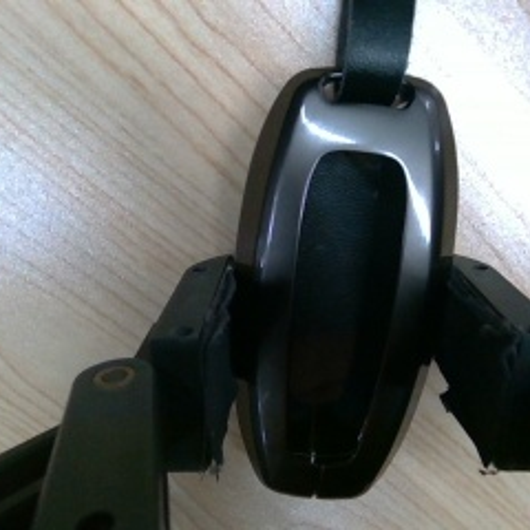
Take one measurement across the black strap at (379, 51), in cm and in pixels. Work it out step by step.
Physical size ≈ 1.1 cm
Edge pixels: (339, 48), (408, 54)
Apparent size = sqrt((408 - 339)^2 + (54 - 48)^2) = 69 px
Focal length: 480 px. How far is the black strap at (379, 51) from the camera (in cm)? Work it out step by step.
Distance from the camera = focal length * physical size / apparent size = 480 * 1.1 / 69 = 7.7 cm
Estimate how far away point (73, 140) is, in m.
0.101
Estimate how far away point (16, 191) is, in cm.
10.4
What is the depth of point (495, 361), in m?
0.069
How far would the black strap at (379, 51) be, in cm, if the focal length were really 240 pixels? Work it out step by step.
Distance from the camera = focal length * physical size / apparent size = 240 * 1.1 / 69 = 3.8 cm
